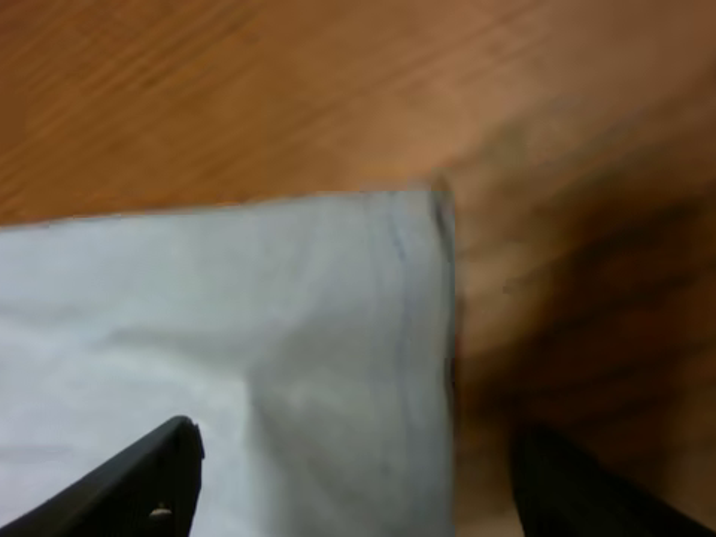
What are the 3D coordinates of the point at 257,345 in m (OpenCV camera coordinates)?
(-0.025, 0.019, 0.119)

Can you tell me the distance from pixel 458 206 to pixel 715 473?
0.224 ft

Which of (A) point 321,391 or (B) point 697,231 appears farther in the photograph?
(A) point 321,391

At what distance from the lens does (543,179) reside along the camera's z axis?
0.093 metres

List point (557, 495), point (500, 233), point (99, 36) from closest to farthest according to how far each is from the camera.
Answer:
point (557, 495)
point (500, 233)
point (99, 36)

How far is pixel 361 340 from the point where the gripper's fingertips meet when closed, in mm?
23

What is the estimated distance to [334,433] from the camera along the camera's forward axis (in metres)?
0.114

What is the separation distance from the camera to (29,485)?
15.3cm

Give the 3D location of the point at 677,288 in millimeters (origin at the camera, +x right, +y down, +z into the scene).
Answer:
(58, 4, 87)

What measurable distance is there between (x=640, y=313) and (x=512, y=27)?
0.195ft

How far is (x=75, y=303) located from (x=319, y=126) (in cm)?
8.9

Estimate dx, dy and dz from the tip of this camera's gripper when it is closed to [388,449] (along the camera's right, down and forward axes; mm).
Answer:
(8, 7, 15)

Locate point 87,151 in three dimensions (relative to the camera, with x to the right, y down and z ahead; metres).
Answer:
(-0.074, -0.032, 0.131)

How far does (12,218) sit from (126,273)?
0.150ft

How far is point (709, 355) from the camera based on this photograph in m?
0.087

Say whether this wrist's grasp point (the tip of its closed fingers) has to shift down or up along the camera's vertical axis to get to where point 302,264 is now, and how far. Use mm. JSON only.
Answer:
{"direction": "up", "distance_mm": 35}

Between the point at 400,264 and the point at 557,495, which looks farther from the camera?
the point at 400,264

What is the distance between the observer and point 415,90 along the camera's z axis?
10.0 centimetres

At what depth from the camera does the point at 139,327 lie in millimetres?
131

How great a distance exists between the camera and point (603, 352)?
3.64 inches

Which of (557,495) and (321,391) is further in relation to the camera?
(321,391)

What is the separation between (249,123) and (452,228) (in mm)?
53

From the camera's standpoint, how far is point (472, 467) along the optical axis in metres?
0.104

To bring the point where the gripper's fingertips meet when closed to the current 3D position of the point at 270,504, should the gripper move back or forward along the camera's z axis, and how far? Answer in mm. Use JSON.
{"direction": "forward", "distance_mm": 27}

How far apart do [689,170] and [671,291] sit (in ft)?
0.071

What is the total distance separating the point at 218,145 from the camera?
11.7 centimetres

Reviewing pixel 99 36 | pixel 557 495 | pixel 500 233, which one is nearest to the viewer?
pixel 557 495
